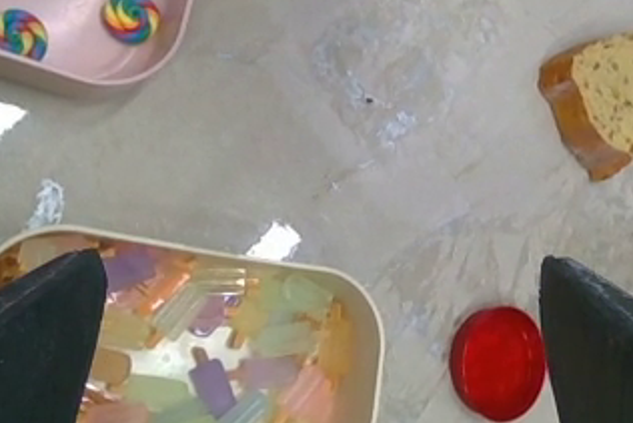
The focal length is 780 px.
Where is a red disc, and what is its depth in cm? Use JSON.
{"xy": [499, 359], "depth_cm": 46.1}
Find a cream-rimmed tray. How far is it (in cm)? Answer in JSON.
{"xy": [373, 345], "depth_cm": 38.1}
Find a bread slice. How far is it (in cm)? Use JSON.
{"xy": [613, 97], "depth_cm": 51.5}
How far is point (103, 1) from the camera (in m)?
0.371
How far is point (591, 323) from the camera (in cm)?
11.6
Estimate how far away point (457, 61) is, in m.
0.483
